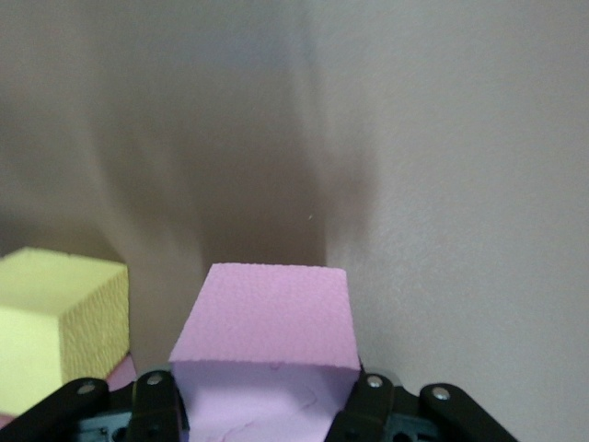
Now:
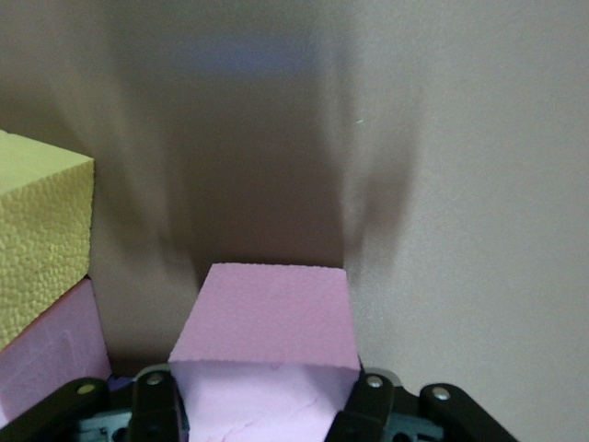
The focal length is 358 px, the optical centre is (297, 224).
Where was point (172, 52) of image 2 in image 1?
[174, 190]
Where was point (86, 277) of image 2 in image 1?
[128, 353]
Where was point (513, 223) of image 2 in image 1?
[441, 274]
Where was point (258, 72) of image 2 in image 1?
[232, 195]
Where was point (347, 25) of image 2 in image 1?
[287, 158]
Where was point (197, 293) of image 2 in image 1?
hidden
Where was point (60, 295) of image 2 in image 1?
[110, 369]
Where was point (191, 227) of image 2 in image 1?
hidden
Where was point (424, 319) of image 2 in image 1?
[392, 357]
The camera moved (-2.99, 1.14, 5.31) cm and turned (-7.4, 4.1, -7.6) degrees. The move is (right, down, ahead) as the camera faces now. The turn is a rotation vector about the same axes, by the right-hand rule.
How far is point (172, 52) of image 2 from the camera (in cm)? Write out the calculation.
In image 1: (174, 190)
Lens distortion: small
Corrected for the turn = (174, 190) rotated by (7.4, -4.1, 7.6) degrees = (150, 122)
Parallax in y = 122 - 52 = 70 px
Pixels from centre = 122 - 224 = -102 px
Depth = (focal length * move down - pixels from centre * move ahead) / parallax = (358 * 1.14 - (-102) * 5.31) / 70 = (408.12 - (-541.62)) / 70 = 949.74 / 70 = 13.6 cm
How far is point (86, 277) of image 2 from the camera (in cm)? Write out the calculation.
In image 1: (128, 353)
Lens distortion: small
Corrected for the turn = (128, 353) rotated by (7.4, -4.1, 7.6) degrees = (89, 282)
Parallax in y = 282 - 277 = 5 px, too small to triangulate
Estimated depth ≈ 17.5 cm
